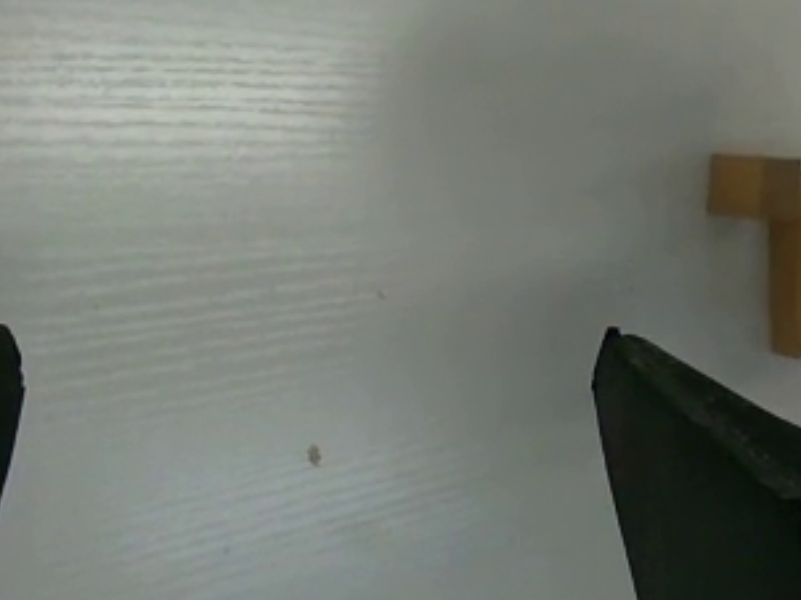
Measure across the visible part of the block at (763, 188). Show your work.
Actual span ≈ 3.3 cm
Edge pixels: (708, 184), (798, 191)
Apparent span = √((798 - 708)² + (191 - 184)²) = 90 px
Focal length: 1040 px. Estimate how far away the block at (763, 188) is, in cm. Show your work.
Depth = focal length · actual span / apparent span = 1040 · 3.3 / 90 = 38.1 cm
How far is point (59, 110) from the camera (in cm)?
27.6
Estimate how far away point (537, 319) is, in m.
0.372
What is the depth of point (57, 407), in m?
0.284
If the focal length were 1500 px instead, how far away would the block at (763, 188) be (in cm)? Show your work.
Depth = focal length · actual span / apparent span = 1500 · 3.3 / 90 = 55.0 cm
